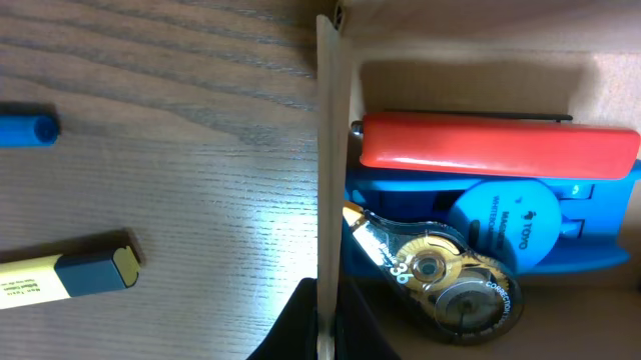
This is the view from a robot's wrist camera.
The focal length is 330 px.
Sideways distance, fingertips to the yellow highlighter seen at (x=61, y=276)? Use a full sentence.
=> The TCP must translate sideways to align with the yellow highlighter seen at (x=61, y=276), by 0.135 m left.
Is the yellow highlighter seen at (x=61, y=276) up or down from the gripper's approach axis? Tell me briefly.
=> Move down.
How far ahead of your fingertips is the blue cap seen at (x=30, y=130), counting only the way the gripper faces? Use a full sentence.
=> Only counting the approach direction, the blue cap seen at (x=30, y=130) is forward of the fingertip plane by 0.068 m.
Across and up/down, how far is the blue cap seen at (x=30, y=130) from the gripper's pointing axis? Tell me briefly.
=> Go 0.130 m left and 0.029 m up.
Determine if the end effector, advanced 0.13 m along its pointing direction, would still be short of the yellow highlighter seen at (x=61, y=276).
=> no
